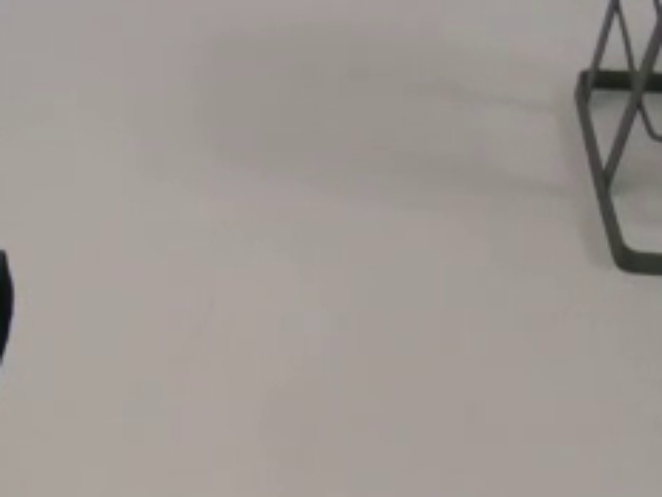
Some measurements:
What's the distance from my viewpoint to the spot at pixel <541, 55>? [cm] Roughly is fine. 54
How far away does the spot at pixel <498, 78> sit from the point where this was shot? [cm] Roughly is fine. 52
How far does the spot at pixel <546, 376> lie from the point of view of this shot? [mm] 354
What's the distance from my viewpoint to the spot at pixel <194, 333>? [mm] 361
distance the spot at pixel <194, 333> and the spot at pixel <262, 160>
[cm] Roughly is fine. 12
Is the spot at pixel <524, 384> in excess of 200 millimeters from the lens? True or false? true
